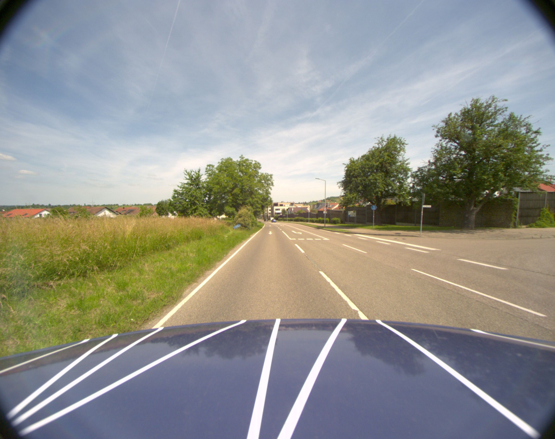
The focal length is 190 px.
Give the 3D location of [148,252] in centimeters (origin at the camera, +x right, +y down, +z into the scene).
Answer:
(-435, 103, 652)

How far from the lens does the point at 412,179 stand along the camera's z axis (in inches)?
849

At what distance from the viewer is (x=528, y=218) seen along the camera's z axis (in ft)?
58.5

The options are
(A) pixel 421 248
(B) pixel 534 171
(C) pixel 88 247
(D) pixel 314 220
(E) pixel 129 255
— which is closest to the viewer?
(C) pixel 88 247

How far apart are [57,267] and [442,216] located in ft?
99.2

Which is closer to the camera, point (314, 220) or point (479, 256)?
point (479, 256)

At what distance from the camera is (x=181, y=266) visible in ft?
20.1

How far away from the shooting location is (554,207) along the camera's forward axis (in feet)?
59.7

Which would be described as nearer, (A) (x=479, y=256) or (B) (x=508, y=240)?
(A) (x=479, y=256)

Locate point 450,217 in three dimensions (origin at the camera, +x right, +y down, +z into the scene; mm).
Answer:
(19440, -511, 22012)

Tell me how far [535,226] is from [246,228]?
27.5m

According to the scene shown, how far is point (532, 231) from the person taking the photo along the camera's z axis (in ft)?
52.4

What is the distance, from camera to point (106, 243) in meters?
5.09

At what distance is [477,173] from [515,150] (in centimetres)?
237

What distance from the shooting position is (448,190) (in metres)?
16.5

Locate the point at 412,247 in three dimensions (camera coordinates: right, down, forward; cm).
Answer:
(779, 152, 1133)

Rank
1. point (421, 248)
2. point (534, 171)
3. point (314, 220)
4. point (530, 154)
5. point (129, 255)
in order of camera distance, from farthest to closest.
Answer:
point (314, 220) > point (530, 154) > point (534, 171) > point (421, 248) > point (129, 255)

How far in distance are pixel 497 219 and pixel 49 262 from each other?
29001 mm

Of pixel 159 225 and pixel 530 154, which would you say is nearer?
pixel 159 225

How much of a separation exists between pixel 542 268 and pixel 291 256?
28.5 feet

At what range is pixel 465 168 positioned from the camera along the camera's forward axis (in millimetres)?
17271

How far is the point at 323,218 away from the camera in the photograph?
1961 inches

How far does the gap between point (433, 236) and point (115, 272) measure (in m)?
20.2
